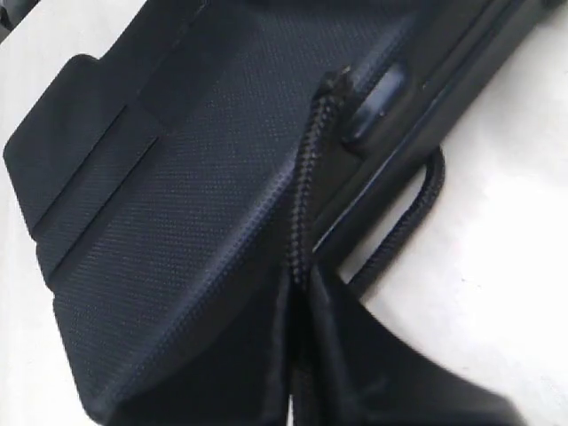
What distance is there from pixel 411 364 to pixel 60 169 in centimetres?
19.0

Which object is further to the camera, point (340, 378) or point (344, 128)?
point (344, 128)

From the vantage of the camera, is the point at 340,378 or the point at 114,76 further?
the point at 114,76

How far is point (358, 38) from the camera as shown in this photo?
0.434 ft

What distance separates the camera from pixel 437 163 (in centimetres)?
16.1

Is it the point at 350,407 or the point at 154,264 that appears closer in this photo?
the point at 350,407

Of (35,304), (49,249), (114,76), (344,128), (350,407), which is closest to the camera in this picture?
(350,407)

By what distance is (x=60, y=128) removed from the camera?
0.23 meters

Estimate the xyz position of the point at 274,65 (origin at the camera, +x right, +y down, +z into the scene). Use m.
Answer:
(-0.003, -0.044, 0.149)

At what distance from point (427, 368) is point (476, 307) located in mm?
79

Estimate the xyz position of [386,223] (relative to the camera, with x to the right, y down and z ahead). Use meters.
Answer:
(0.039, 0.011, 0.166)

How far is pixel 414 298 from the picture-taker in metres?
0.15

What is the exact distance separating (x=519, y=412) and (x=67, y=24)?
0.50 metres

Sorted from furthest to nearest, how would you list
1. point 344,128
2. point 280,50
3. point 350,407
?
1. point 280,50
2. point 344,128
3. point 350,407

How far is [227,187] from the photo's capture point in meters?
0.14

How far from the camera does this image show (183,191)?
150mm

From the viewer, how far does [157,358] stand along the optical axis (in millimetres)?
130

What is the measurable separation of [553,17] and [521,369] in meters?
0.12

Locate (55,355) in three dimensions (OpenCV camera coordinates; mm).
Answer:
(-128, 90, 248)

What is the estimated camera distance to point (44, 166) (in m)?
0.22

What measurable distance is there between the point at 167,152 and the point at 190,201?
0.093ft

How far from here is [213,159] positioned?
0.15 meters

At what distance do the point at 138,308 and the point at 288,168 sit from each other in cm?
6.6
